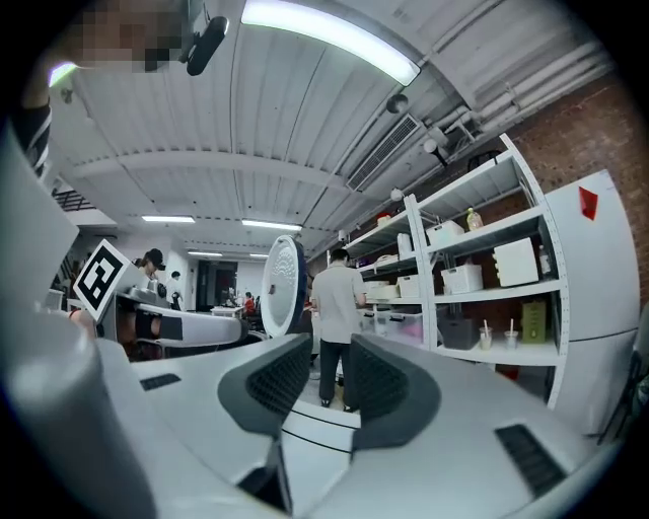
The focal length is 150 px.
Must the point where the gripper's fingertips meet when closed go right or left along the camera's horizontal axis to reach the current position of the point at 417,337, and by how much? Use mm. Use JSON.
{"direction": "right", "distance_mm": 768}

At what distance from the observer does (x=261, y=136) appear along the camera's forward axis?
1.426 meters

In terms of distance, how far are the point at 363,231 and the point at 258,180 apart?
211.7 cm

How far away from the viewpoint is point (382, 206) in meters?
2.397

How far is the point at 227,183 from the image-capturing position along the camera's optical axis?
6.929ft

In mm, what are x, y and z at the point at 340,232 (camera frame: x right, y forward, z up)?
(216, 2703, 505)

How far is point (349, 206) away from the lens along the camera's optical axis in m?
3.033

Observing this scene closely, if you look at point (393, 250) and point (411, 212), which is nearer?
point (411, 212)

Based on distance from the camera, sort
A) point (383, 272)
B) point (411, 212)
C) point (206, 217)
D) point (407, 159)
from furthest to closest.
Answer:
point (206, 217), point (383, 272), point (407, 159), point (411, 212)

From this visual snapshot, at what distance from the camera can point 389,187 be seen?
1982 millimetres

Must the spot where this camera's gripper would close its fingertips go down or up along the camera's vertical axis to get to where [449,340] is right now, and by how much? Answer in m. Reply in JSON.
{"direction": "down", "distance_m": 0.549}

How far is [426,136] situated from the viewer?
1.141 meters

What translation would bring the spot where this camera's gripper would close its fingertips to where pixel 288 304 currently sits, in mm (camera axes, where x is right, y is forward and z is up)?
(-82, 224, -45)

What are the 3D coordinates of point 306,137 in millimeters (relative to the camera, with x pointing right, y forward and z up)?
(-253, 1514, 1464)

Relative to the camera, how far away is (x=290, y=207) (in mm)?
2990

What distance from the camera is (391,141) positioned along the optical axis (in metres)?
1.332

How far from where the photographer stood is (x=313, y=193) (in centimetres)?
260.0

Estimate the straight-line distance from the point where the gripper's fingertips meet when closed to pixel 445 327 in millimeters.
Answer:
1310

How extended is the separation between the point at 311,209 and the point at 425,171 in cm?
208.0

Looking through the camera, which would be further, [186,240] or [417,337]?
[186,240]

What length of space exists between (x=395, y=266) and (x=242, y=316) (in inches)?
176.74

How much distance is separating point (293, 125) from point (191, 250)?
506.5 cm

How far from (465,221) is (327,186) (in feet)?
6.056

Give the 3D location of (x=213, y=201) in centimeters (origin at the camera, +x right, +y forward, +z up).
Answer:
(-222.6, 245.3, 115.9)

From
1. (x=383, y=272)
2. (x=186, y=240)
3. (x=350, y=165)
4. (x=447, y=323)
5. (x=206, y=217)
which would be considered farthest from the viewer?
(x=186, y=240)

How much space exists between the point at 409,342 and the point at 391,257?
0.842m

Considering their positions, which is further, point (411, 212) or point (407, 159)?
point (407, 159)
